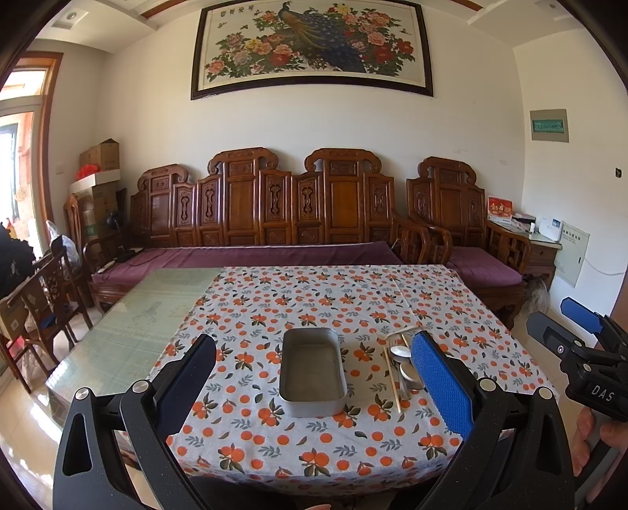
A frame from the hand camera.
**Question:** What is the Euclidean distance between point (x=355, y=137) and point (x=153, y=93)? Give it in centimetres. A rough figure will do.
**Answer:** Around 174 centimetres, point to point.

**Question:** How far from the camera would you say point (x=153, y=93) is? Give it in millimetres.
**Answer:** Depth: 1289 millimetres.

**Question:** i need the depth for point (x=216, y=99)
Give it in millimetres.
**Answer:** Around 1369 millimetres.

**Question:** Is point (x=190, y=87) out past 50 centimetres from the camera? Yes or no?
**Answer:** Yes.

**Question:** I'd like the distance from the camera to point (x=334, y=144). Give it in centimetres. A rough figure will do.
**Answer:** Looks like 152 centimetres.

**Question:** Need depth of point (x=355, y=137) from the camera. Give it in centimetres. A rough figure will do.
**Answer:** It's roughly 149 centimetres from the lens.

